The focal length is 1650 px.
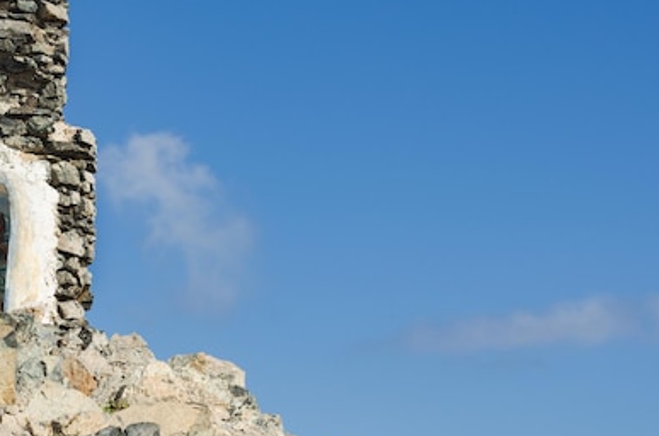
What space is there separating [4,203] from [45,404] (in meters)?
6.44

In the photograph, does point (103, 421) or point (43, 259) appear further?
point (43, 259)

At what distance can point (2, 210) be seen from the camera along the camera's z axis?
2593cm

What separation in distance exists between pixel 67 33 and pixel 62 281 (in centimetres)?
412

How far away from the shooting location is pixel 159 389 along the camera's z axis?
22.5m

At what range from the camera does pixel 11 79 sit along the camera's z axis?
2639 cm

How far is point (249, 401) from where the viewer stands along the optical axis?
80.5 feet

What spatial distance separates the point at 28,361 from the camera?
21.0m

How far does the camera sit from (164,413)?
2098cm

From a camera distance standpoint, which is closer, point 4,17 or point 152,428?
point 152,428

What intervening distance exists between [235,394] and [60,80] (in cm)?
604

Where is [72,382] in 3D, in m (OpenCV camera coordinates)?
(-3.47, 2.22, 22.12)

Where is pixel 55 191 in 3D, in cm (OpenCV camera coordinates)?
(-436, -42, 2612)

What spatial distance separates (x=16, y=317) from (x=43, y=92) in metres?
4.97

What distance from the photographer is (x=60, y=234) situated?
26134 mm

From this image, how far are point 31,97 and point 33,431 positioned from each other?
26.9ft

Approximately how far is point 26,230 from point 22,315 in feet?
9.38

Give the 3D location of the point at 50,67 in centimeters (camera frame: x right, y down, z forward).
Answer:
(-449, -243, 2648)

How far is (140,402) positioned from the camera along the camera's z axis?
2168cm

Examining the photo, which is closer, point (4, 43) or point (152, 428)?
point (152, 428)

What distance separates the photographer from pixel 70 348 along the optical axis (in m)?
23.8
